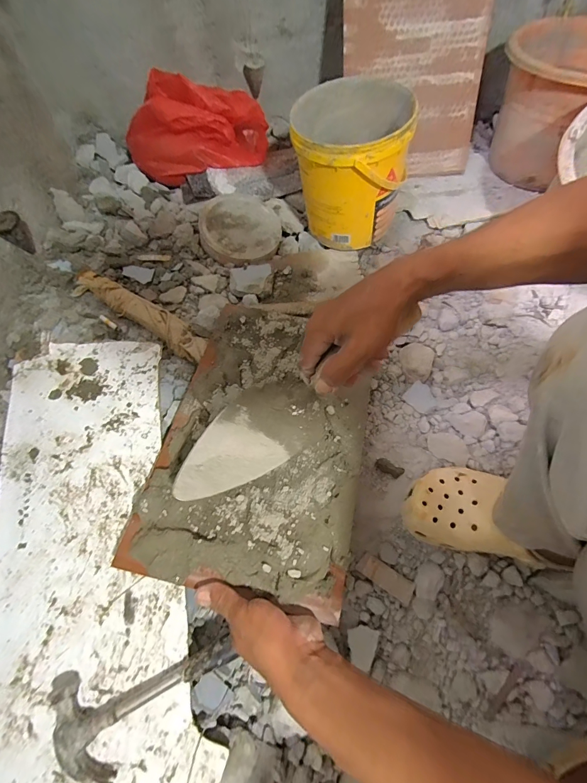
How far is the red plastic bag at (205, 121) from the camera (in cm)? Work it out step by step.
Edge pixels: (128, 128), (268, 128)
Actual span ≈ 27.4 cm
Apparent span = 268 - 128 = 140 px
Focal length ≈ 360 px
Depth = focal length · actual span / apparent span = 360 · 27.4 / 140 = 70.5 cm
